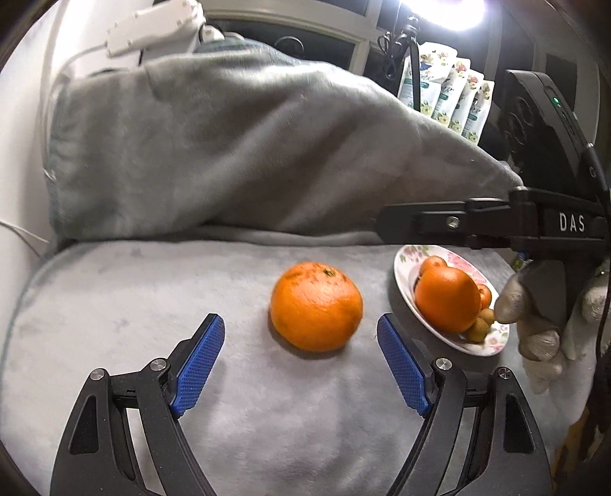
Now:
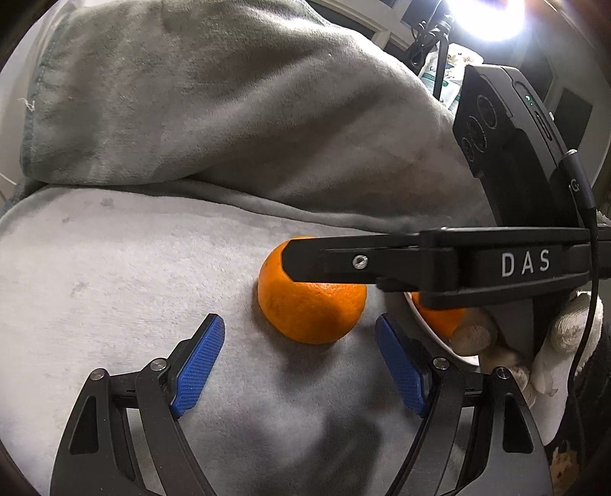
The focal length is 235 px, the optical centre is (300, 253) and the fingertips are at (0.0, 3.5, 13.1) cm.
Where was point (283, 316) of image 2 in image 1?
[290, 330]
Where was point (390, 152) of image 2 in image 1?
[376, 170]
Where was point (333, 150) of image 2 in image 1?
[325, 179]
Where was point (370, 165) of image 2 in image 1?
[361, 185]
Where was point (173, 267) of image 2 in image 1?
[200, 301]
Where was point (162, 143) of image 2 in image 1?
[175, 198]
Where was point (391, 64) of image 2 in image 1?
[361, 89]
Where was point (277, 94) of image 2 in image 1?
[263, 143]
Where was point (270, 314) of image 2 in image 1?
[281, 330]
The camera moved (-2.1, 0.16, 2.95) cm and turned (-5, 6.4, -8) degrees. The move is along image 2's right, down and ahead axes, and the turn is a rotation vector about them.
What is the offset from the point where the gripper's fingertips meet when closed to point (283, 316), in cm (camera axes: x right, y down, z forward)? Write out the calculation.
Same point in image 1: (290, 330)
Lens distortion: small
Corrected for the turn = (290, 330) rotated by (5, -6.4, 8) degrees = (255, 305)
Shift in x = 255 - 283 = -28 px
Pixels from centre = 255 - 300 = -45 px
Depth = (focal length · move right - pixels from centre · move ahead) / shift = (235 · (-2.1) - (-45) · 2.95) / (-28) = (-493.5 - (-132.75)) / (-28) = -360.75 / (-28) = 12.9 cm
Right of the camera = (x - centre x) · depth / focal length = (283 - 300) · 12.9 / 235 = -0.9 cm
Down from the camera = (y - centre y) · depth / focal length = (316 - 253) · 12.9 / 235 = 3.5 cm
From the fingertips = (right, down, depth) - fingertips = (-0.9, 3.5, 12.9) - (0.0, 3.5, 13.1) = (-0.9, 0.0, -0.2) cm
Between the fingers? yes
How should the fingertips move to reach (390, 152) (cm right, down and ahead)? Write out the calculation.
Same point in image 1: (376, 170)
Lens distortion: too large to triangulate
Depth ≈ 22.1 cm
Right of the camera ≈ 9.5 cm
Down from the camera ≈ -10.8 cm
From the fingertips = (right, down, depth) - fingertips = (9.5, -10.8, 22.1) - (0.0, 3.5, 13.1) = (9.5, -14.3, 9.0) cm
Between the fingers? no
